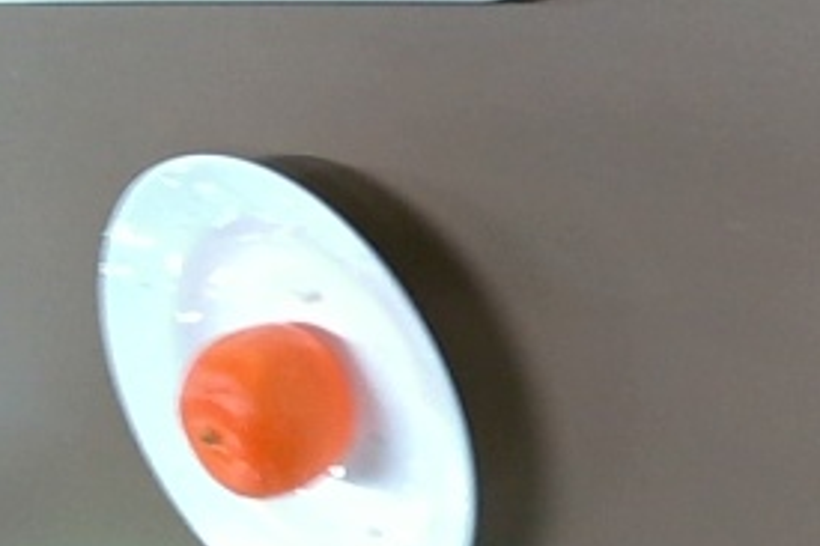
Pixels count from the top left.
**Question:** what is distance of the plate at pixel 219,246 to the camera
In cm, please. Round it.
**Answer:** About 51 centimeters from the camera.

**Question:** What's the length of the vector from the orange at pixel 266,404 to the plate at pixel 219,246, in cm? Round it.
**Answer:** 8 centimeters

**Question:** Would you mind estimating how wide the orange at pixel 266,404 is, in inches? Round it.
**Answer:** Approximately 3 inches.

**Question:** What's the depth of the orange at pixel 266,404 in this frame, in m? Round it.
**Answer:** About 0.47 meters from the camera.

